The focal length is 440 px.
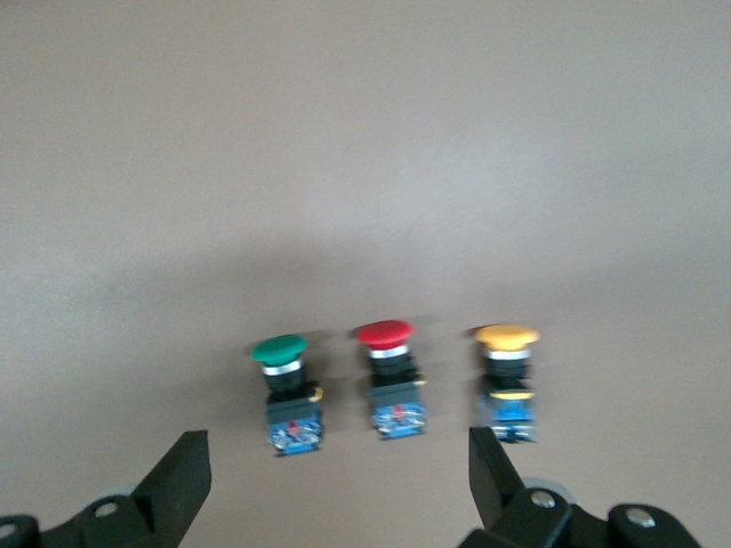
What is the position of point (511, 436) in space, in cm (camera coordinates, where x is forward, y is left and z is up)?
(30.5, -9.9, -11.2)

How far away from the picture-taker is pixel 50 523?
331 mm

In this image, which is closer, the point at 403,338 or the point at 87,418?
the point at 403,338

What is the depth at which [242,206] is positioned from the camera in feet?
1.025

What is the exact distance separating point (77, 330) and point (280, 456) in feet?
0.569

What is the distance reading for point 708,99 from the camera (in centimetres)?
31.3

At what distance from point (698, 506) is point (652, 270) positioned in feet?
0.634

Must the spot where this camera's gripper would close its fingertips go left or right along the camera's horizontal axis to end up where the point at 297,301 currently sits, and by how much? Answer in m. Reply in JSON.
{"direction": "left", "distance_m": 0.040}

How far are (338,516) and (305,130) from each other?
289mm

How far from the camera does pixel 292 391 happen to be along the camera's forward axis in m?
0.305

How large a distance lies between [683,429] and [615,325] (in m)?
0.101

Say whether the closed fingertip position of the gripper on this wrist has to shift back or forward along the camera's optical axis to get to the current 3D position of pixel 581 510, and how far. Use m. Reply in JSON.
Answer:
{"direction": "back", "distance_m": 0.058}

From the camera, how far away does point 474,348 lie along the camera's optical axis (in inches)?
12.92

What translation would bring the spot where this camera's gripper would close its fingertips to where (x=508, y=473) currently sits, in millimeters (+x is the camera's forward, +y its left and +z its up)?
(-46, -48, 7)

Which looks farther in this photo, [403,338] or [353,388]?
[353,388]

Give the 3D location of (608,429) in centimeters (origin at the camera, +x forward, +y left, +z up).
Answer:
(33.7, -18.5, -11.9)

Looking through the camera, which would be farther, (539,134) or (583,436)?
(583,436)

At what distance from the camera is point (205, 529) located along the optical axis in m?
0.336

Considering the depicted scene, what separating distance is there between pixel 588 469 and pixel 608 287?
0.143 meters

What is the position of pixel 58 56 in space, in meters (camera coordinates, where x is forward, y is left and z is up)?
(0.299, 0.211, 0.150)

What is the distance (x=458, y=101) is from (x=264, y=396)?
0.838 ft

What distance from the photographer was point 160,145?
30.6 cm

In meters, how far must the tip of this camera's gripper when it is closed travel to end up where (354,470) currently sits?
0.193

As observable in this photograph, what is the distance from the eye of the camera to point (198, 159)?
0.308m

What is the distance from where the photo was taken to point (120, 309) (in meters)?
0.317
